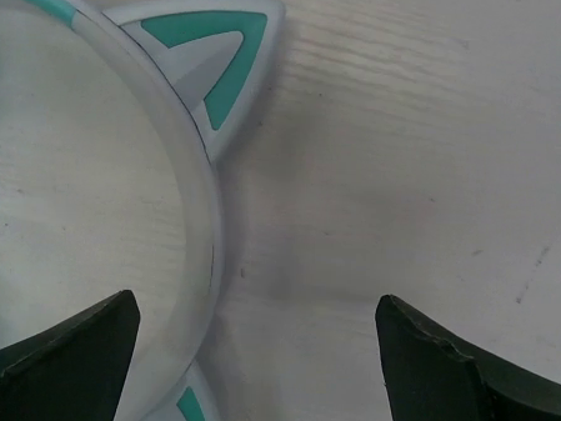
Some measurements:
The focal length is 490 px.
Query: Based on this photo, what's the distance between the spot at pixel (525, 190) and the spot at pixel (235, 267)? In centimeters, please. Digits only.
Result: 11.0
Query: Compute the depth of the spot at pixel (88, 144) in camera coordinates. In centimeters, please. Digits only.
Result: 18.3
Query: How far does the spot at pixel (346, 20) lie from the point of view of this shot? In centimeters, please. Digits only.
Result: 16.8
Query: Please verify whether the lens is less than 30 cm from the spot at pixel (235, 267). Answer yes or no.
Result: Yes
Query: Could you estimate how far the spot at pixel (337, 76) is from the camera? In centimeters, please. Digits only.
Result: 17.2
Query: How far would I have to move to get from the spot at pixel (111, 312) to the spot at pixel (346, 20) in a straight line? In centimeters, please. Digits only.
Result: 11.9
